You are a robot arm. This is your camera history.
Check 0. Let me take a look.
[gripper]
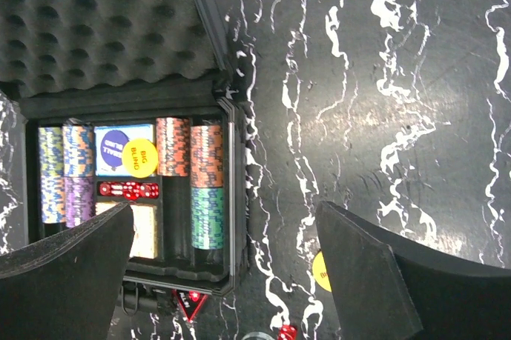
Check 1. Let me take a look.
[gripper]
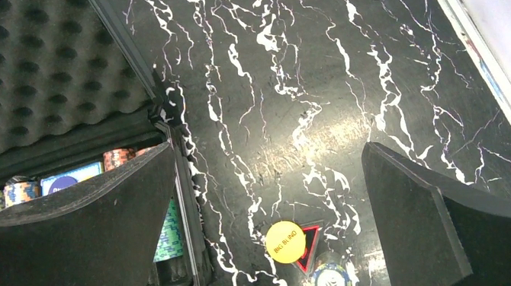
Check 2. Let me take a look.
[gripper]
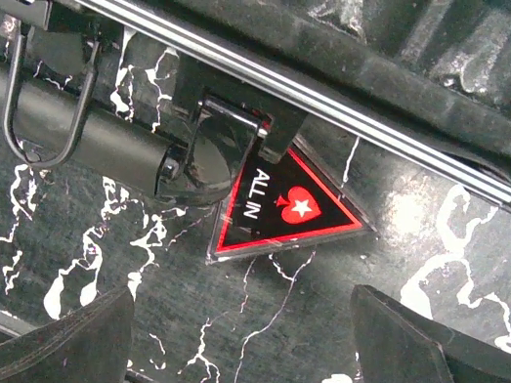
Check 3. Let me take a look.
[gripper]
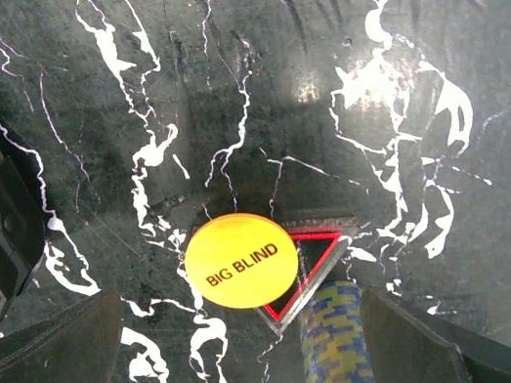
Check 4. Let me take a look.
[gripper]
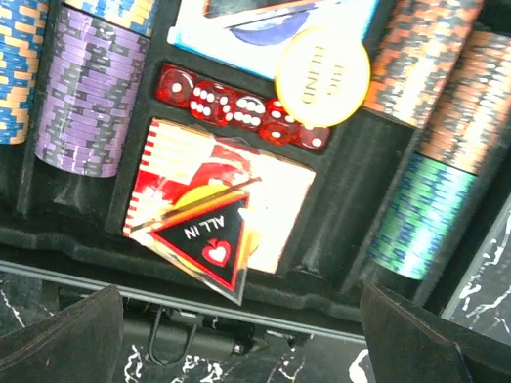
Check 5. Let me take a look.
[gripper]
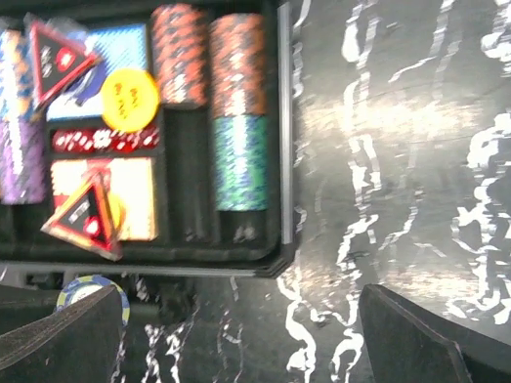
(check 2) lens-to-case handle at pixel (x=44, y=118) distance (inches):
6
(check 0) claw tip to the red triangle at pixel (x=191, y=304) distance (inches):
12
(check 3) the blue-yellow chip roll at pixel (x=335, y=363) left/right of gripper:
right
